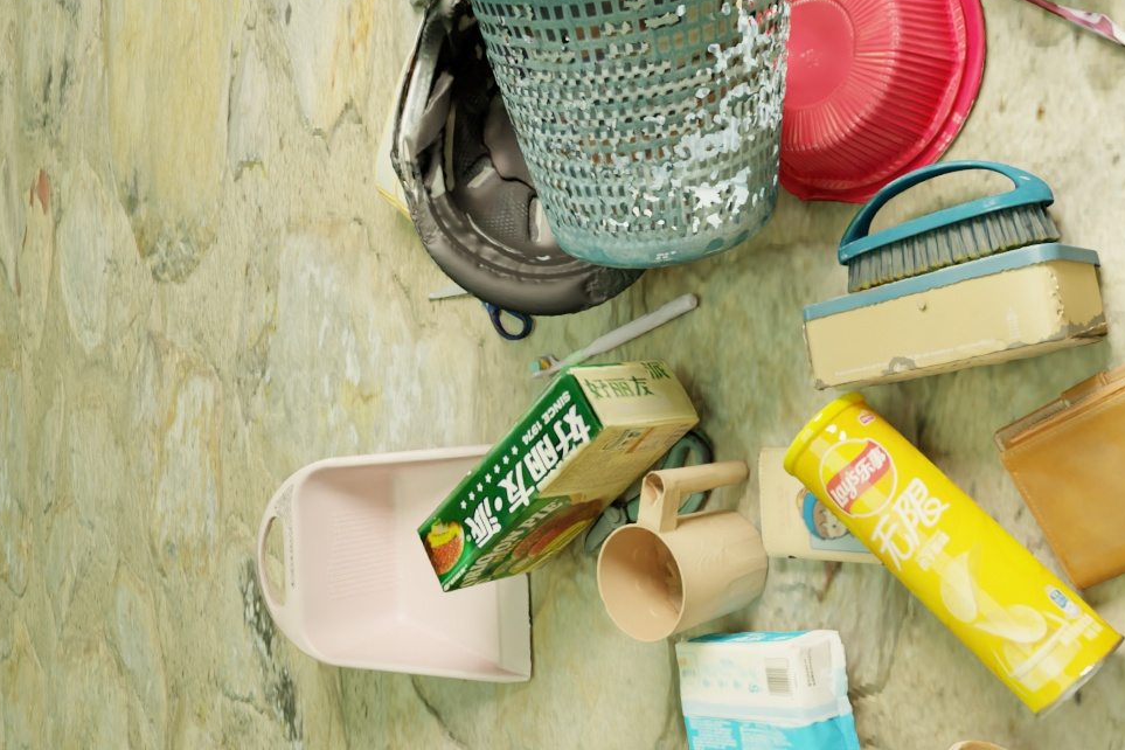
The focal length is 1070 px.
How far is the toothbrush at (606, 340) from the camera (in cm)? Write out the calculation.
Opposite edges: (531, 373), (699, 300)
Physical span parallel to the image plane: about 15.4 cm
Apparent span = sqrt((699 - 531)^2 + (373 - 300)^2) = 183 px
Depth = focal length * physical span / apparent span = 1070 * 15.4 / 183 = 90.0 cm
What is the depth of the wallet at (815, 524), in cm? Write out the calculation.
Opposite edges: (764, 448), (860, 563)
Physical span parallel to the image plane: about 10.6 cm
Apparent span = sqrt((860 - 764)^2 + (563 - 448)^2) = 150 px
Depth = focal length * physical span / apparent span = 1070 * 10.6 / 150 = 75.6 cm
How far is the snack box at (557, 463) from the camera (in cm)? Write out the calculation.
Opposite edges: (438, 582), (666, 363)
Physical span parallel to the image plane: about 25.3 cm
Apparent span = sqrt((666 - 438)^2 + (582 - 363)^2) = 316 px
Depth = focal length * physical span / apparent span = 1070 * 25.3 / 316 = 85.7 cm
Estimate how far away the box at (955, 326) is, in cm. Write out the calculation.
Opposite edges: (808, 353), (1100, 285)
Physical span parallel to the image plane: about 18.3 cm
Apparent span = sqrt((1100 - 808)^2 + (353 - 285)^2) = 300 px
Depth = focal length * physical span / apparent span = 1070 * 18.3 / 300 = 65.3 cm
